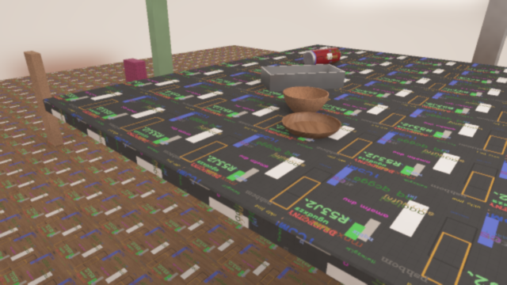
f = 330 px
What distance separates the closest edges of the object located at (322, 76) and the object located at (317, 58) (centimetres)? 13.8 cm.
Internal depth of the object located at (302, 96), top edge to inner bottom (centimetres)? 3.5 cm.
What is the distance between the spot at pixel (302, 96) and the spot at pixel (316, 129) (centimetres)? 14.2 cm.
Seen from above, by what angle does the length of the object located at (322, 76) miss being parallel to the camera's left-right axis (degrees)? 12 deg.
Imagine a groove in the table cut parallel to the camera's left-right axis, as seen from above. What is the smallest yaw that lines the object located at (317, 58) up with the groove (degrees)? 37 deg.
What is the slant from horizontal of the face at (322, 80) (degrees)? 90 deg.
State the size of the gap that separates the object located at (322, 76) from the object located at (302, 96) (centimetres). 10.6 cm.
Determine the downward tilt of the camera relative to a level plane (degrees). 25 deg.
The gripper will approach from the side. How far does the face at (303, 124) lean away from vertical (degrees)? 89 deg.
